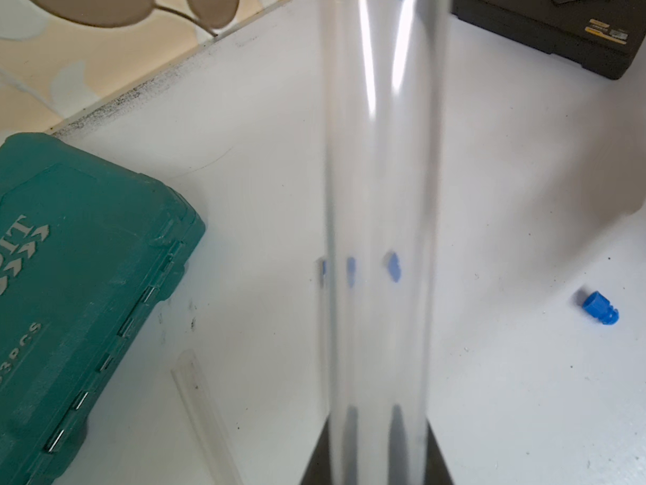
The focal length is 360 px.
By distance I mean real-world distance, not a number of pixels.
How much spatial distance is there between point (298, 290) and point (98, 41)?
34.0 cm

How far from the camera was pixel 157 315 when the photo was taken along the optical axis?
314 millimetres

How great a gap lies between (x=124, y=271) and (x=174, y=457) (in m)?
0.125

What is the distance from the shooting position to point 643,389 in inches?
8.34

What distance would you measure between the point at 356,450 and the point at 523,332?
0.709 ft

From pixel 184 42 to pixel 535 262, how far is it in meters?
0.448

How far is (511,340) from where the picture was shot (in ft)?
0.797

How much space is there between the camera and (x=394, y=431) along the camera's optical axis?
8.2cm

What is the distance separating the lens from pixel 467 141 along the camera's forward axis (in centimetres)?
30.9

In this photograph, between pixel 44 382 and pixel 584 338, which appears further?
pixel 44 382

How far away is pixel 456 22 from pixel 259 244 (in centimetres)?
31.0

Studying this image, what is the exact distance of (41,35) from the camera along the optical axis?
386 millimetres

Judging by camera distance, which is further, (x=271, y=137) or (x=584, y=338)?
(x=271, y=137)

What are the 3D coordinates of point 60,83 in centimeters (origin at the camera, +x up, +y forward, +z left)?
(16.2, 42.3, 27.7)

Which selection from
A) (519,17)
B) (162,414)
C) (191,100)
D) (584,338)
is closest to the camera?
(584,338)

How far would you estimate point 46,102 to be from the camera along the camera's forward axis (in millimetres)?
429

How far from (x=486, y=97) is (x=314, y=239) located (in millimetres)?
212

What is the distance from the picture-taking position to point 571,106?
298 mm

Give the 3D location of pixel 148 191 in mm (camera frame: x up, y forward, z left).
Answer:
(37, 292, 129)

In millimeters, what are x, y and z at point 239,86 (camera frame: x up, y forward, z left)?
(158, 394, 86)

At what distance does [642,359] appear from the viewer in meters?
0.218

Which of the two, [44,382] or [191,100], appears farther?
[191,100]

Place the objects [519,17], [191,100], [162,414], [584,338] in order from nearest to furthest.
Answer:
[584,338]
[162,414]
[519,17]
[191,100]
